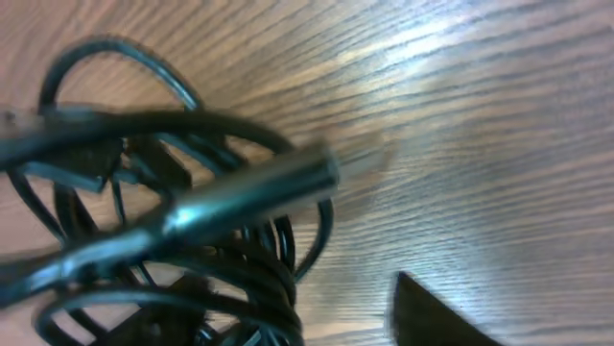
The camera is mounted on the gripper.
What is the depth value of the spot at pixel (x=385, y=158)? Use a full sentence.
The camera depth at the spot at pixel (x=385, y=158) is 0.172 metres.
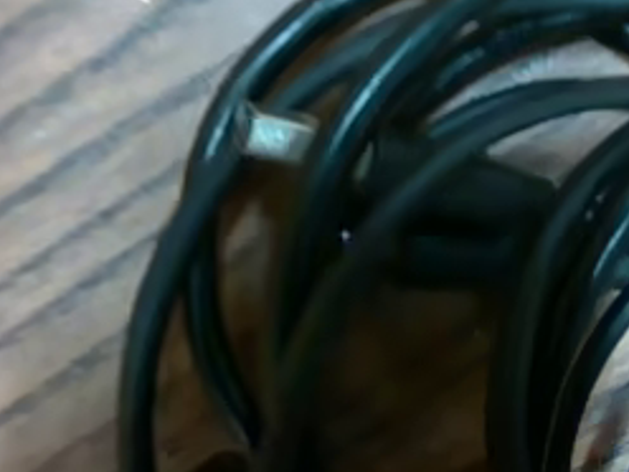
What is the depth value of the coil seen at (x=620, y=237)? Use a full sentence.
The camera depth at the coil seen at (x=620, y=237) is 0.091 metres.
